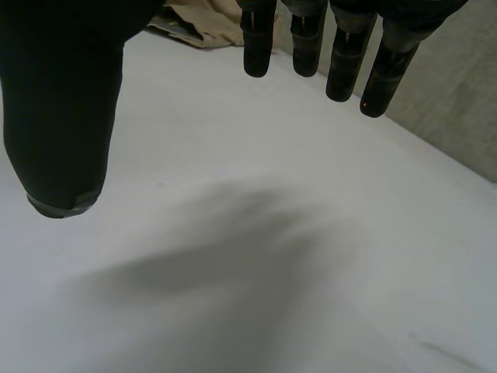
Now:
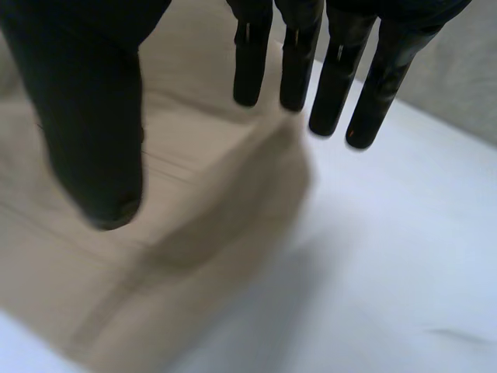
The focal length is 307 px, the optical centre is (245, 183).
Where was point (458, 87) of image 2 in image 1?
[476, 128]
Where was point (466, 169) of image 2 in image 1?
[477, 206]
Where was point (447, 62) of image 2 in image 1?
[467, 102]
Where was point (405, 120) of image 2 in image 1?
[419, 152]
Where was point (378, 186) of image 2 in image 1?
[384, 202]
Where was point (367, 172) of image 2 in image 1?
[374, 188]
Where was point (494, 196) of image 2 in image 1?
out of view
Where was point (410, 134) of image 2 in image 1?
[422, 164]
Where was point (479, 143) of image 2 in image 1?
[493, 186]
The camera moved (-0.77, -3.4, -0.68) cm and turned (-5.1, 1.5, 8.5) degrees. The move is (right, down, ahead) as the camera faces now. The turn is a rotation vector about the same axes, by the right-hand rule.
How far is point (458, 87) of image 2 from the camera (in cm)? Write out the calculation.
Match in image 1: (476, 128)
Lens distortion: small
Without the rotation = (476, 128) rotated by (5.1, -1.5, -8.5) degrees = (457, 67)
Parallax in y = 67 - 87 = -20 px
Pixels from centre = 67 - 183 = -116 px
Depth = (focal length * move down - pixels from centre * move ahead) / parallax = (307 * (-3.4) - (-116) * (-0.68)) / (-20) = (-1043.8 - 78.88) / (-20) = -1122.68 / (-20) = 56.1 cm
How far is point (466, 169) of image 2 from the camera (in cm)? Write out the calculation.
Match in image 1: (477, 206)
Lens distortion: small
Without the rotation = (477, 206) rotated by (5.1, -1.5, -8.5) degrees = (464, 145)
Parallax in y = 145 - 169 = -24 px
Pixels from centre = 145 - 183 = -38 px
Depth = (focal length * move down - pixels from centre * move ahead) / parallax = (307 * (-3.4) - (-38) * (-0.68)) / (-24) = (-1043.8 - 25.84) / (-24) = -1069.64 / (-24) = 44.6 cm
